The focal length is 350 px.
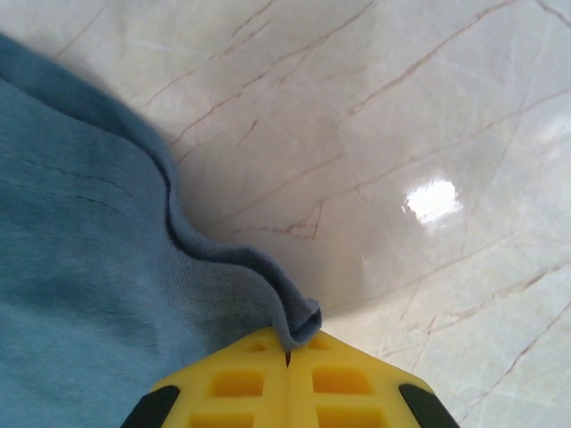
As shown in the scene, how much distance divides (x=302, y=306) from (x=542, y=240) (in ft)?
0.20

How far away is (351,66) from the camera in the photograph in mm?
71

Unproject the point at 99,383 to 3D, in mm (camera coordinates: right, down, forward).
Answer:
(-58, 54, 110)

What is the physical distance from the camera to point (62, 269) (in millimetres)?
90

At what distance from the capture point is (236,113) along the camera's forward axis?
7.6 cm

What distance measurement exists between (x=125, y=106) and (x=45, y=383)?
95 millimetres

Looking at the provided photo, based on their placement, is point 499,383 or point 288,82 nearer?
point 288,82

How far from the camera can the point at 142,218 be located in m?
0.08

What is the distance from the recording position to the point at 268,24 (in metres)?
0.07

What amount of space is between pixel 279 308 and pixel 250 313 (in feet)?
0.03

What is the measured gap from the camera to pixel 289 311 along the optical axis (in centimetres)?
8.6

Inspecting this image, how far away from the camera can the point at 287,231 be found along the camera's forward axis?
0.288 ft

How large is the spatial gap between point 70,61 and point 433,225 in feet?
0.29

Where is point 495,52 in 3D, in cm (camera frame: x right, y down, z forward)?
(4.3, -3.2, 6.9)

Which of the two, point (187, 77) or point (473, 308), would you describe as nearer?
point (187, 77)

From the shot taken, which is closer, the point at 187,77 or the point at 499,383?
the point at 187,77

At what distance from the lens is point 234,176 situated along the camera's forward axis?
0.08 m

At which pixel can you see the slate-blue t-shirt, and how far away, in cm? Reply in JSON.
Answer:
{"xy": [80, 267], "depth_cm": 9.0}
